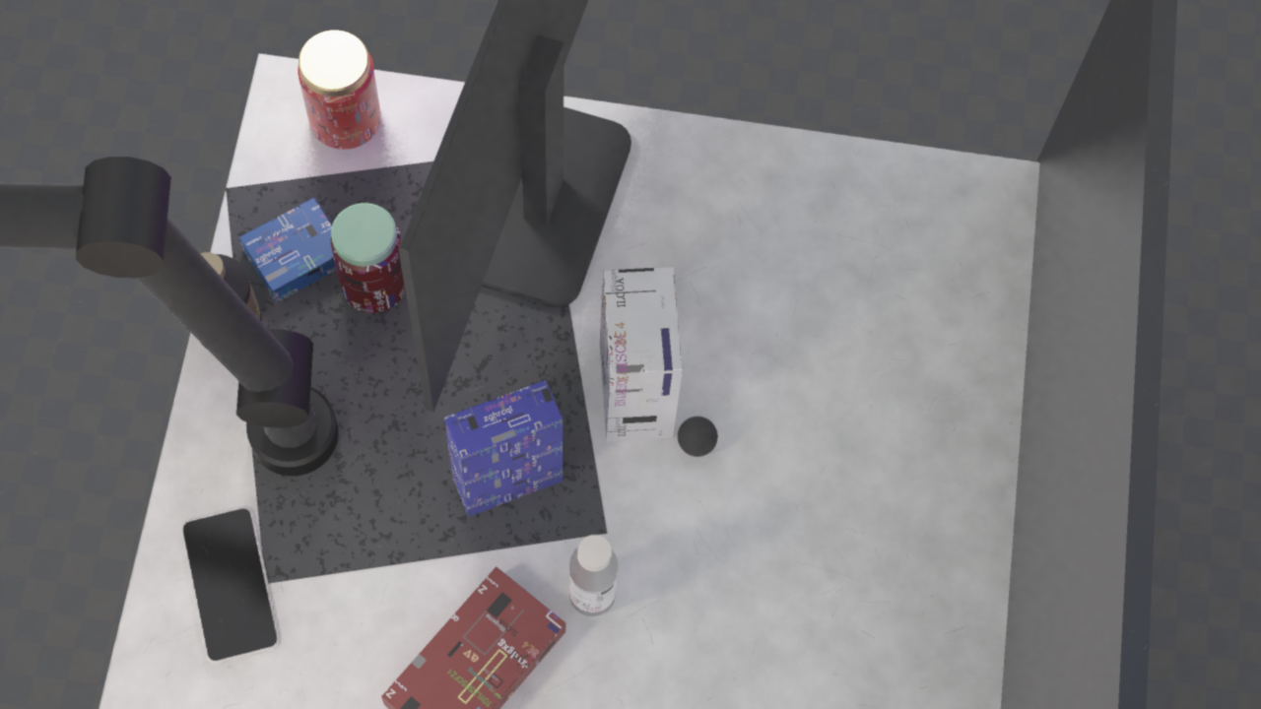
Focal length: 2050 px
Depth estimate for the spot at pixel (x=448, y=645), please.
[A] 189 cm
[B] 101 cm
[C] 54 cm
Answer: [A] 189 cm
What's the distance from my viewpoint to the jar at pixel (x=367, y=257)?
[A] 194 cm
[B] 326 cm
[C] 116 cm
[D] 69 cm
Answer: [A] 194 cm
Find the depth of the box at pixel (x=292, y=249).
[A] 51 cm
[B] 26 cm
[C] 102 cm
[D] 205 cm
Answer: [D] 205 cm
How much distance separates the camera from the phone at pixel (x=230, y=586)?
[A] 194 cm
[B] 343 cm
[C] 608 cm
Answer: [A] 194 cm
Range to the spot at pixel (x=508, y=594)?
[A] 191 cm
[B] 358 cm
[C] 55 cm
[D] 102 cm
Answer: [A] 191 cm
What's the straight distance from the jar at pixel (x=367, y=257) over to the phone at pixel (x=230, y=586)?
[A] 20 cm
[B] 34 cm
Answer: [B] 34 cm
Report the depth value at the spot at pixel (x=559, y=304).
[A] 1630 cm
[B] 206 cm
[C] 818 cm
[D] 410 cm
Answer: [B] 206 cm
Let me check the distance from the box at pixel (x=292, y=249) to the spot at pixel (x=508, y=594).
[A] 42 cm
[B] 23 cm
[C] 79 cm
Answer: [A] 42 cm
